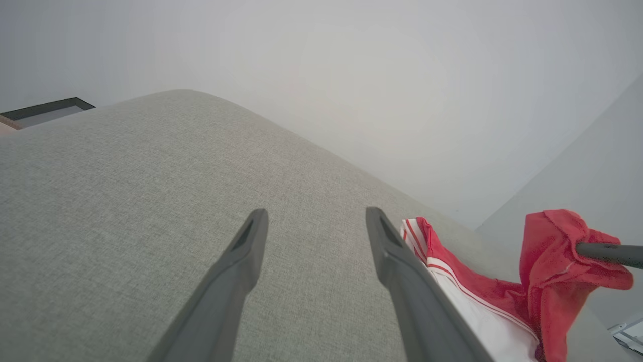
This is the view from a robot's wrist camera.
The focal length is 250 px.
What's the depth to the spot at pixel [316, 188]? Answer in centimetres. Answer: approximately 31.9 centimetres
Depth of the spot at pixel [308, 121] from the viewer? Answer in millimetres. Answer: approximately 666 millimetres
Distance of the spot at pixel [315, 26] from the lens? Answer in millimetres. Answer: approximately 547 millimetres
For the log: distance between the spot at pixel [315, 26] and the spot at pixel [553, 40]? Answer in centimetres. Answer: approximately 48.8 centimetres
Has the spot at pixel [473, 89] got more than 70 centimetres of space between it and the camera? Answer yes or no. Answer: no
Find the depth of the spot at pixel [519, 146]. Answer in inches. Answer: approximately 23.3 inches
